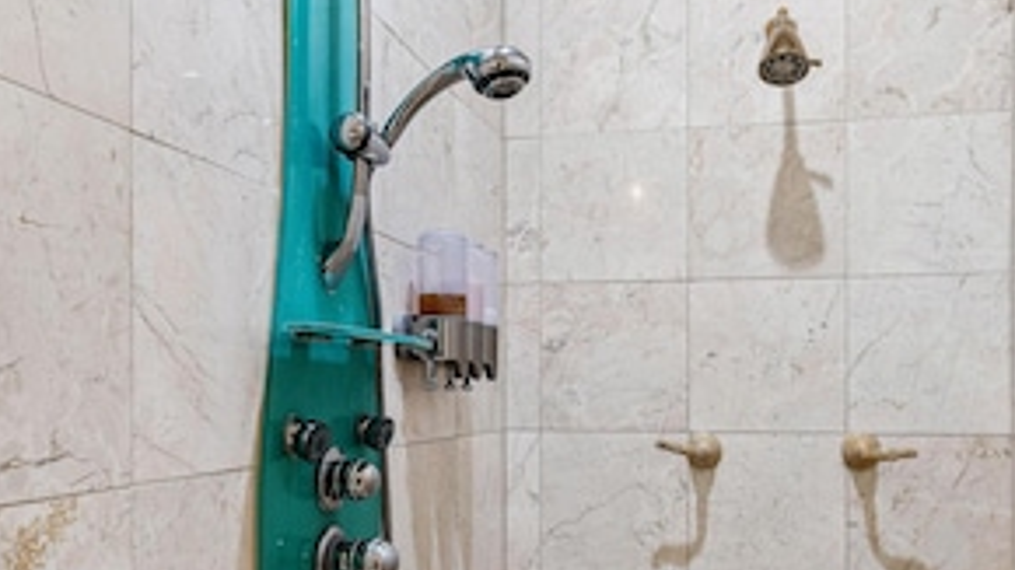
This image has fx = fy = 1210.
**dist the chrome grab bar seen at (358, 117) to the chrome shower head seen at (470, 71) (m)?**
0.18

**Q: distance between the handheld shower head seen at (383, 138) and the teal shower panel seen at (320, 319) (m)?**
0.24

**Planning a pinch grasp on the chrome shower head seen at (470, 71): how wide is it (m)?**
0.06

**how wide is the handheld shower head seen at (383, 138), more than 0.046 m? Yes or no?**
yes

